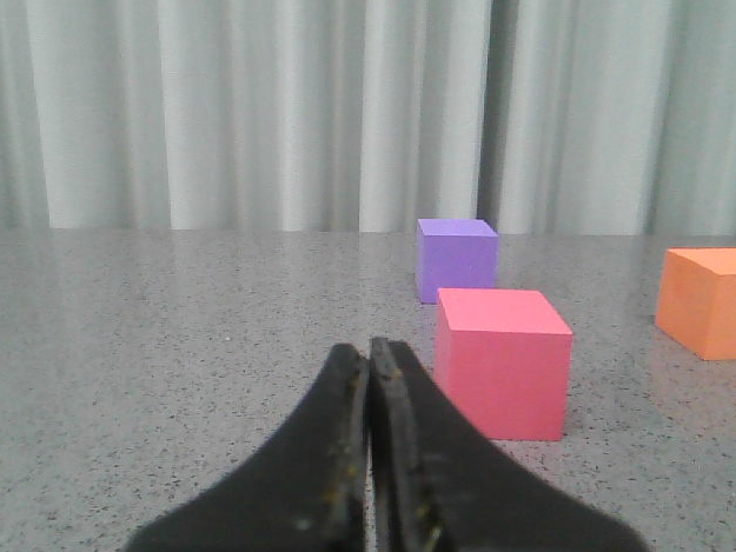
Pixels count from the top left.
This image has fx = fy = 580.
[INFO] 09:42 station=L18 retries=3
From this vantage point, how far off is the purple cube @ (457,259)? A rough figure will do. ~19 inches.
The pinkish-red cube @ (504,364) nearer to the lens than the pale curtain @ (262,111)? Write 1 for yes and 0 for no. 1
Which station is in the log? L18
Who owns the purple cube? Can't tell from a photo.
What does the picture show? Three colored cubes sit on a speckled gray surface in front of a pale curtain, with dark gripper fingers at the bottom.
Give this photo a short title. Colored Cubes Before a Gripper
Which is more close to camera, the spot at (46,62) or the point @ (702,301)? The point @ (702,301).
